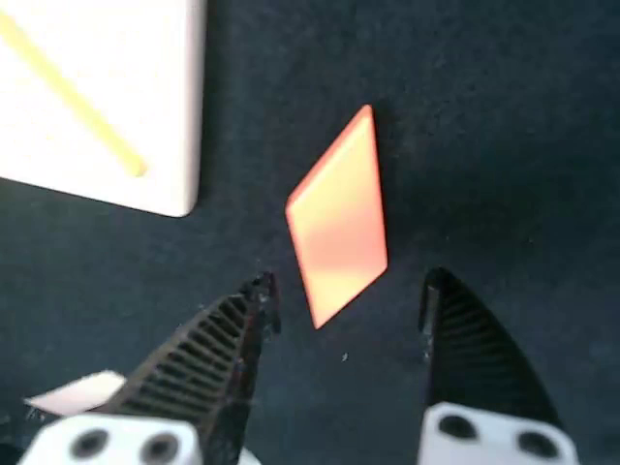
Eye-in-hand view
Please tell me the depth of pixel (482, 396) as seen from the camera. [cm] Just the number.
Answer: 8.2
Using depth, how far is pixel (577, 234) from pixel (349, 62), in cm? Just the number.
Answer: 8.4
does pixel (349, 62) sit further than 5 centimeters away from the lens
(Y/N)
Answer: Y.
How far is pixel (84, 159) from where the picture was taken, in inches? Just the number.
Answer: 5.0
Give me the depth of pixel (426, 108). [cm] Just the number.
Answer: 11.4
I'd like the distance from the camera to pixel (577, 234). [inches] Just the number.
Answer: 5.1
